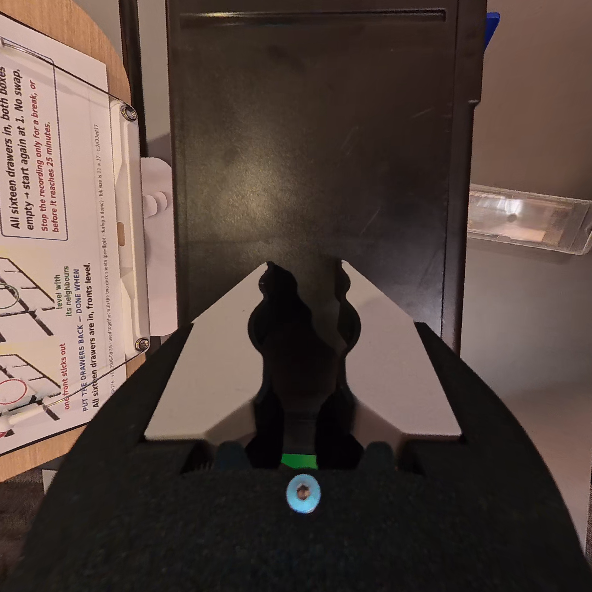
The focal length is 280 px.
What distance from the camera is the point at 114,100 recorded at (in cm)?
23.6

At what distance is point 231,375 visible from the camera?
0.077m

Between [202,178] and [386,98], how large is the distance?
0.340ft

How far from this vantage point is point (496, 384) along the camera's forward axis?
14.38 inches

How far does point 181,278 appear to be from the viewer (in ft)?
0.527

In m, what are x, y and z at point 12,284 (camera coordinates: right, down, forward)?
(-0.187, -0.008, 0.198)

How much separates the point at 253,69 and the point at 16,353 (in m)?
0.233

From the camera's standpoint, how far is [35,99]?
0.202 m

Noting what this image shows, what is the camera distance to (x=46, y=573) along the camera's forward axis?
1.81 inches

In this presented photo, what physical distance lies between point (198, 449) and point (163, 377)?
0.077 feet

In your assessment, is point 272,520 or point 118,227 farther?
point 118,227

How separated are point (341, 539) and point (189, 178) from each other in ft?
0.534

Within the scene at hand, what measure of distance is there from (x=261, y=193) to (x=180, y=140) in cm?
5.1

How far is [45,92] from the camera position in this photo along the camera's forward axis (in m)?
0.207

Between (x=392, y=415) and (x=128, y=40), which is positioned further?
(x=128, y=40)

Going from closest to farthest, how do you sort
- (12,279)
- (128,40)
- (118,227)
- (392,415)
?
(392,415) → (12,279) → (118,227) → (128,40)

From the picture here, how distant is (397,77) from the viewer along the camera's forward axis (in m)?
0.142

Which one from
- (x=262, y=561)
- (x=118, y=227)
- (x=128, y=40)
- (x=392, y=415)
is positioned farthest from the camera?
(x=128, y=40)

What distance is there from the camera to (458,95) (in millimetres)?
141

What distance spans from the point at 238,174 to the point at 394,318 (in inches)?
4.38

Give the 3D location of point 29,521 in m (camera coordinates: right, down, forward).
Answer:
(-1.043, 0.888, 1.173)

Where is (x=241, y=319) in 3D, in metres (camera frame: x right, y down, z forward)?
(-0.018, 0.008, 0.097)

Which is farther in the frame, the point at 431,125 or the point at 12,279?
the point at 12,279
